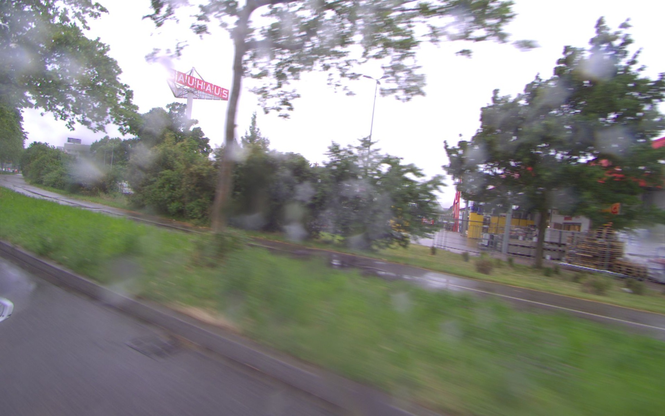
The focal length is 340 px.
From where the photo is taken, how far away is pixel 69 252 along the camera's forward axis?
6041 millimetres

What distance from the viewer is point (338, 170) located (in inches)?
506

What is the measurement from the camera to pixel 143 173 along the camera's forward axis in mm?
19414

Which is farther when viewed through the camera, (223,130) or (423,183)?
(423,183)

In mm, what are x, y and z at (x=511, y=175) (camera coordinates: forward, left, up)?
(15759, -8166, 1832)

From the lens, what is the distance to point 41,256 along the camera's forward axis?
5.99 metres

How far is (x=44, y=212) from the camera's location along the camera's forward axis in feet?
34.5

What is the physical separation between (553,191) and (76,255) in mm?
15143

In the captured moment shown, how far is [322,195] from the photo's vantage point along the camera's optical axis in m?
13.2

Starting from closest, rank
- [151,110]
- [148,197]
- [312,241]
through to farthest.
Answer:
1. [312,241]
2. [148,197]
3. [151,110]

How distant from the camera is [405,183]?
13985mm

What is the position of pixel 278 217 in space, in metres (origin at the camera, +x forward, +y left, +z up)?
(14.69, 2.37, 0.00)

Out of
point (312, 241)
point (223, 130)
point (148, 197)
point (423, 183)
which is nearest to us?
point (223, 130)

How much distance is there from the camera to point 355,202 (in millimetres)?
12471

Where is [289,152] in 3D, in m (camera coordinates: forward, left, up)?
(15.31, 2.02, 2.78)

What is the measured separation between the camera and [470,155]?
15364 mm

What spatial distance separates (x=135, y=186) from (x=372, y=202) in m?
14.6

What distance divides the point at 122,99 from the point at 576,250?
2817 centimetres

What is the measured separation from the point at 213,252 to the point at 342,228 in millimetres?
7291

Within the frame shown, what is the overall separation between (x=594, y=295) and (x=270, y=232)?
37.9 feet

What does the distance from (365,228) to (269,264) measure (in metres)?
6.97

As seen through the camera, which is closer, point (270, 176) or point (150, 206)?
point (270, 176)

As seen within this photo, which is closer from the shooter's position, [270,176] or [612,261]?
[270,176]
